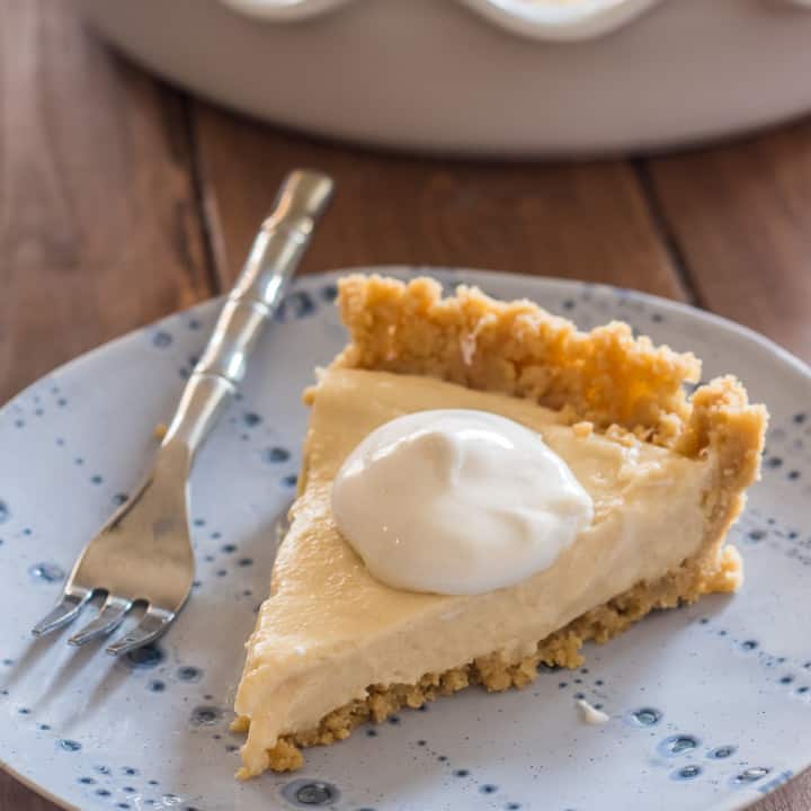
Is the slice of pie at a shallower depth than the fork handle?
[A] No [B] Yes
B

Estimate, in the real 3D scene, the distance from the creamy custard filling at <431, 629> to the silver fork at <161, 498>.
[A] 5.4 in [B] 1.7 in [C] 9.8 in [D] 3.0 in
D

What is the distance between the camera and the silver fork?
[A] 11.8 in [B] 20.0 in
B

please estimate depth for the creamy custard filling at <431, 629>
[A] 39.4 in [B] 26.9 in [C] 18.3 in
C

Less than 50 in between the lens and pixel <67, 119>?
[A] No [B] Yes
B

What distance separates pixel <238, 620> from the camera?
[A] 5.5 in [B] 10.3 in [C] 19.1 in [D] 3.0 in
C

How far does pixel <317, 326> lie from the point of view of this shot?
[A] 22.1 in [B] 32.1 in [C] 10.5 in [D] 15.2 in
A

